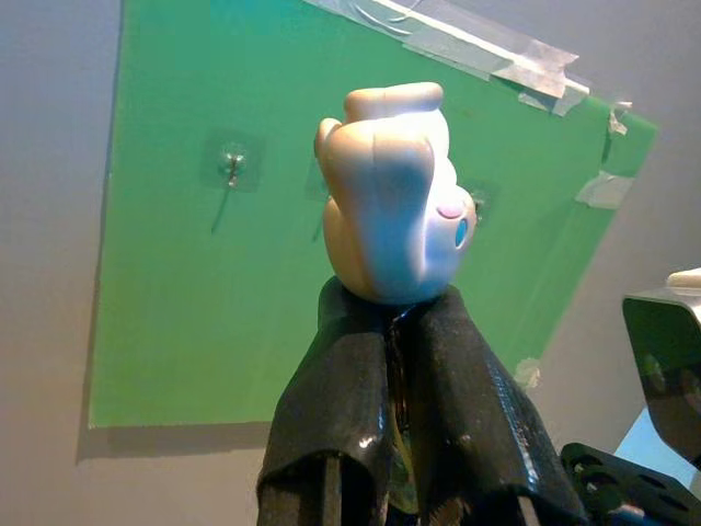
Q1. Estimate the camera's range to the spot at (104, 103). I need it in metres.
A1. 0.322 metres

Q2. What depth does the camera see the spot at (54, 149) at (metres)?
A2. 0.327 metres

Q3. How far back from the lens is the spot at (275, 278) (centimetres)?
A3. 44.1 centimetres

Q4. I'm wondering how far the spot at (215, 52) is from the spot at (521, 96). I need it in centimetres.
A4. 29.8 centimetres

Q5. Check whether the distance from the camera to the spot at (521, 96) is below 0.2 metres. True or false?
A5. false

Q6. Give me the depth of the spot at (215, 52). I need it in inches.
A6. 12.8 inches

